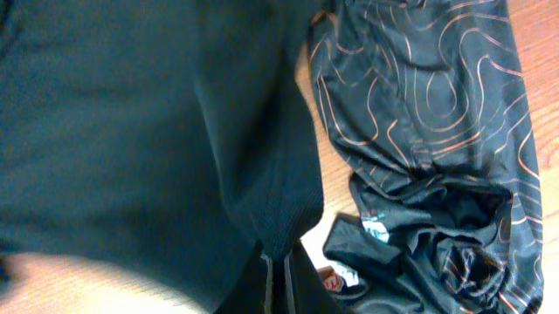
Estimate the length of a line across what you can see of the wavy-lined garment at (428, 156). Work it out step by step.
True span ~ 18.9 cm
Endpoints: (348, 163), (534, 149)
Apparent span = sqrt((534 - 348)**2 + (163 - 149)**2) = 187 px
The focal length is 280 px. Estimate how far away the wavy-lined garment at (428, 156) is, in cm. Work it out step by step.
Depth = focal length * true span / apparent span = 280 * 18.9 / 187 = 28.3 cm
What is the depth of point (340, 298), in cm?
28.2
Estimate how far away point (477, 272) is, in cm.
27.3
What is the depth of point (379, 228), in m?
0.277
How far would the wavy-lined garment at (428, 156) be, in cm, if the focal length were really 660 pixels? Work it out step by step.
Depth = focal length * true span / apparent span = 660 * 18.9 / 187 = 66.7 cm
